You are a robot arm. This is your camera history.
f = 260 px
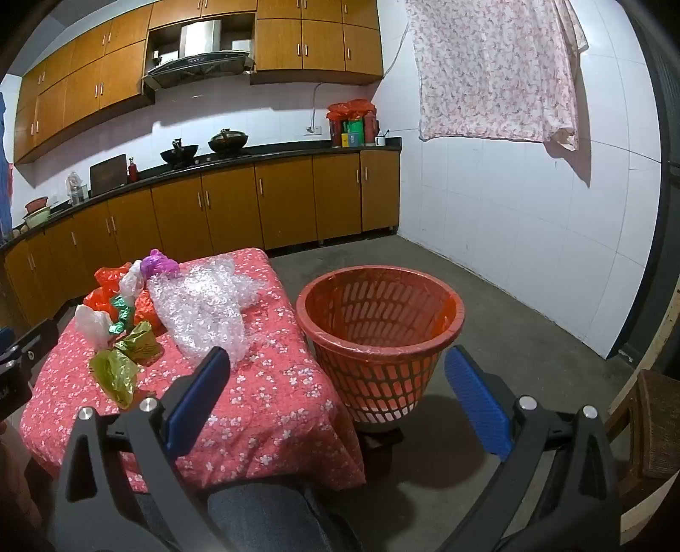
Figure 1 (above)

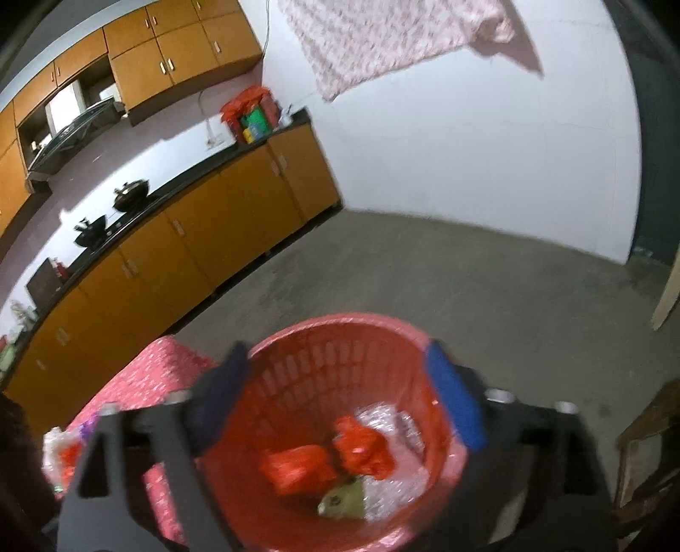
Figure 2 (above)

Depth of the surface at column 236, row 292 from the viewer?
The distance from the camera to the surface at column 236, row 292 comes out to 1.61 meters.
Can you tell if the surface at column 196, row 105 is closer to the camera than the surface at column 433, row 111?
no
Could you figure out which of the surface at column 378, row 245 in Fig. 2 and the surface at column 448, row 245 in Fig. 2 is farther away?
For the surface at column 378, row 245 in Fig. 2 versus the surface at column 448, row 245 in Fig. 2, the deeper object is the surface at column 378, row 245 in Fig. 2.
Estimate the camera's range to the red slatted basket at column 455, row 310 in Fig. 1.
From the lens, the red slatted basket at column 455, row 310 in Fig. 1 is about 0.38 meters away.
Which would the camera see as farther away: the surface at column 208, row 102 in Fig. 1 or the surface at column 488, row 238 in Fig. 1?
Measured from the camera, the farther of the surface at column 208, row 102 in Fig. 1 and the surface at column 488, row 238 in Fig. 1 is the surface at column 208, row 102 in Fig. 1.
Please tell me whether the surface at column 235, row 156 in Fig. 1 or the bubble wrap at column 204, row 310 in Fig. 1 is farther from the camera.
Of the surface at column 235, row 156 in Fig. 1 and the bubble wrap at column 204, row 310 in Fig. 1, the one sitting further away is the surface at column 235, row 156 in Fig. 1.
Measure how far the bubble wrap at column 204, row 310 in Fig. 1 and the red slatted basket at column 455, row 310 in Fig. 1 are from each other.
The straight-line distance between the bubble wrap at column 204, row 310 in Fig. 1 and the red slatted basket at column 455, row 310 in Fig. 1 is 0.37 meters.
